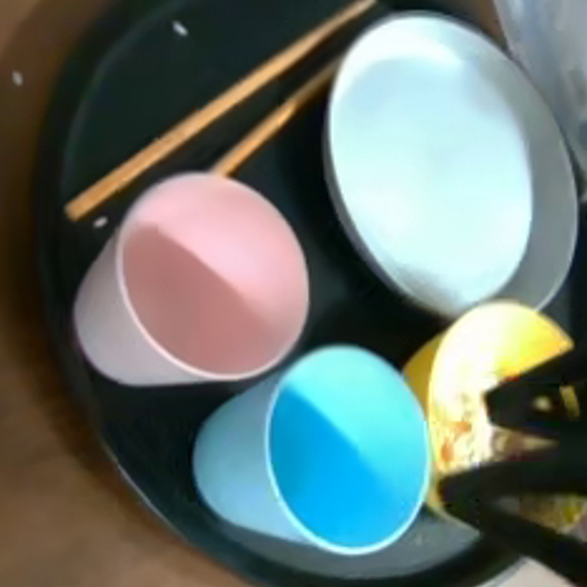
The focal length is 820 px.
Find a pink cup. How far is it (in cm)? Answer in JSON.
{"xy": [191, 294], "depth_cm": 34.5}
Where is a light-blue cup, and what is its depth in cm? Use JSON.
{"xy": [314, 440], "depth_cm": 36.4}
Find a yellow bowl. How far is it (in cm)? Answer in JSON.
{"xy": [505, 337], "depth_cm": 43.0}
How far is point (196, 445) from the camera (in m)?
0.36
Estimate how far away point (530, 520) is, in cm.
26.4
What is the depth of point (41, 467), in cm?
33.3
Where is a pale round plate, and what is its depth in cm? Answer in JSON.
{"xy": [447, 156], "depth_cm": 48.7}
